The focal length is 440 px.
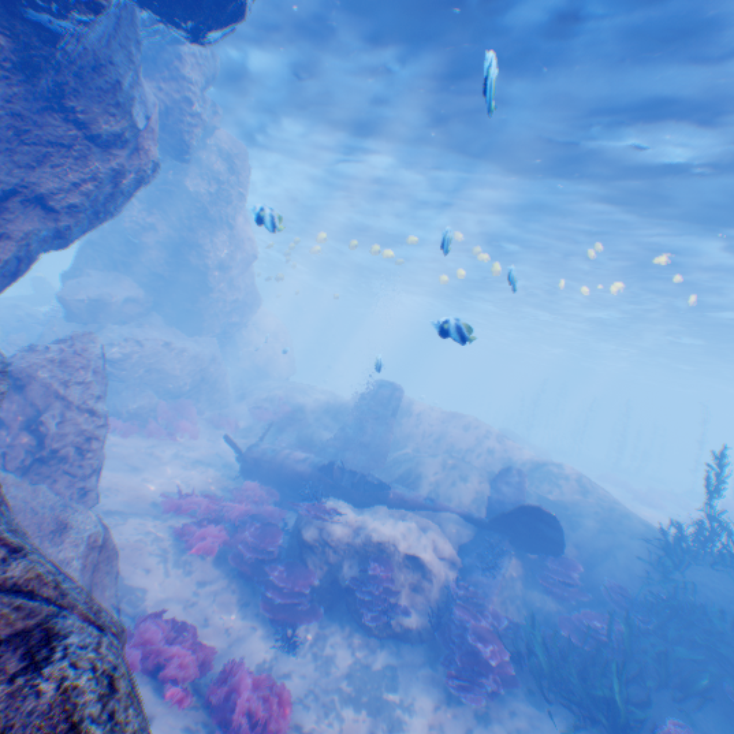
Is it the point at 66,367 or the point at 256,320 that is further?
the point at 256,320

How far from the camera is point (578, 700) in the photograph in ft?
28.3

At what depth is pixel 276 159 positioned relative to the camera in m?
20.7

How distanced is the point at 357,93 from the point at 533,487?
14440 millimetres

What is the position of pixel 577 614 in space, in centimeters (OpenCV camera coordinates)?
(506, 589, 1046)

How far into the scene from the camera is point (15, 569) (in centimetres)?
279

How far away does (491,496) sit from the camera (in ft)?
43.6

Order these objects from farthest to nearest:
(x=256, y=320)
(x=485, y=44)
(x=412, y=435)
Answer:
1. (x=256, y=320)
2. (x=412, y=435)
3. (x=485, y=44)

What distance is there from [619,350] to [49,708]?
176 ft

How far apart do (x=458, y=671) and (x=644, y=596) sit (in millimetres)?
5347

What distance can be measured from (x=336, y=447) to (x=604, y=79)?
14.1 metres

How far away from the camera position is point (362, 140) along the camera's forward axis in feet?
54.2

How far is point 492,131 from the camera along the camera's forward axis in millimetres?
13637

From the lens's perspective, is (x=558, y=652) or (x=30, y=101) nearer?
(x=30, y=101)

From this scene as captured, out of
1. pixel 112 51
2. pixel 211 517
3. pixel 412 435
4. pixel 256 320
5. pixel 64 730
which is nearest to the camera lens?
pixel 64 730

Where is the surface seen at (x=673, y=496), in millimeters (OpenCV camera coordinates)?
(23797, 10021, 33177)

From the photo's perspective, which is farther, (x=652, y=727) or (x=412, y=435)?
(x=412, y=435)

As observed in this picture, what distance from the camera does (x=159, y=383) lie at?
19.6m

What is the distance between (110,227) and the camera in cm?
1979

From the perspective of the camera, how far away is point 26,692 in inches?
84.1

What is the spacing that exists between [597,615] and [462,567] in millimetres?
3206

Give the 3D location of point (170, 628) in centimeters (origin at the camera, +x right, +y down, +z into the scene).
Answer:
(-351, 468, 826)

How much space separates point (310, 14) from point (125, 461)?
554 inches
